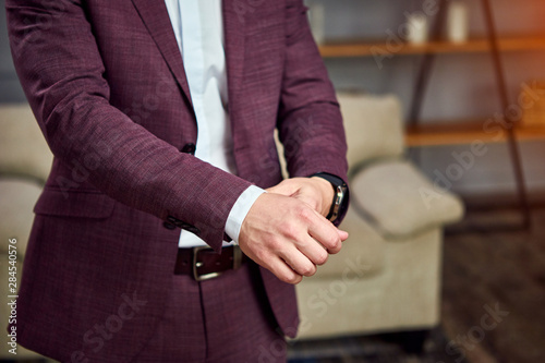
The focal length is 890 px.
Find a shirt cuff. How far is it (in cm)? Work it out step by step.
Location: (241, 212)
Edges: (229, 236), (254, 185)
Span in pixels = √((254 − 229)² + (236 − 185)²) = 57 px
True span ≈ 7.7 cm
Depth = focal length × true span / span in pixels = 890 × 7.7 / 57 = 120.2 cm
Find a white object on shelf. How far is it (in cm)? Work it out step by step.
Location: (317, 22)
Edges: (315, 3), (318, 44)
Span in pixels = √((318 − 315)² + (44 − 3)²) = 41 px
True span ≈ 16.1 cm
Depth = focal length × true span / span in pixels = 890 × 16.1 / 41 = 349.5 cm
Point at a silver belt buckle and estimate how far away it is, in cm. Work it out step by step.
Location: (213, 274)
Edges: (193, 267), (241, 256)
Span in pixels = √((241 − 193)² + (267 − 256)²) = 49 px
True span ≈ 8.2 cm
Depth = focal length × true span / span in pixels = 890 × 8.2 / 49 = 148.9 cm
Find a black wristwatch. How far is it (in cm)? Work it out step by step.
Location: (337, 194)
Edges: (331, 174), (338, 216)
Span in pixels = √((338 − 331)² + (216 − 174)²) = 43 px
True span ≈ 6.6 cm
Depth = focal length × true span / span in pixels = 890 × 6.6 / 43 = 136.6 cm
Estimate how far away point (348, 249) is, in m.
2.571
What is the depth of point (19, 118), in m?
2.721
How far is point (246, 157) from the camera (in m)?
1.446
